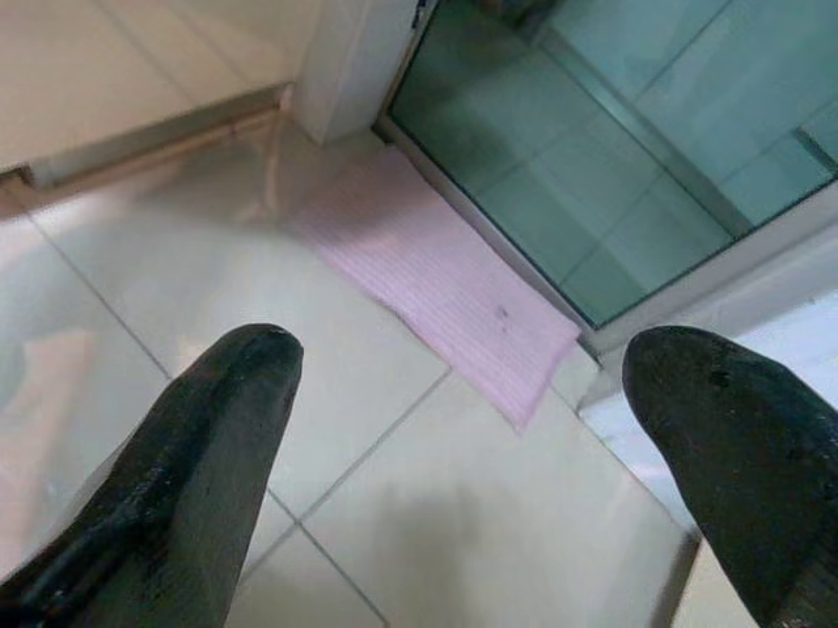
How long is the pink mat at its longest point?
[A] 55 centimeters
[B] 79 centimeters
[A]
